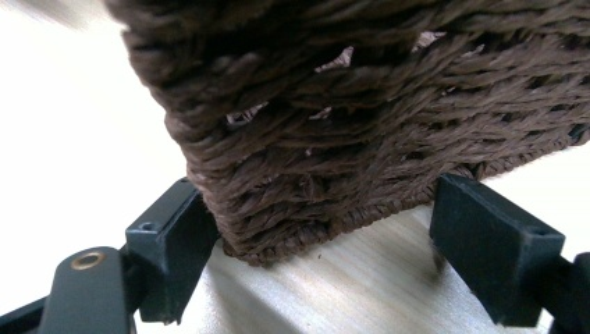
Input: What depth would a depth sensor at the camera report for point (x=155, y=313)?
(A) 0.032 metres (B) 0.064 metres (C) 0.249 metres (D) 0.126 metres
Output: (B) 0.064 metres
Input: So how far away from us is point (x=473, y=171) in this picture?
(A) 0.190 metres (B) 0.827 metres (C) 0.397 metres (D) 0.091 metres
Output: (D) 0.091 metres
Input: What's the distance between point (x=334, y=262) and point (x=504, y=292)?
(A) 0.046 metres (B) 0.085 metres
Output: (A) 0.046 metres
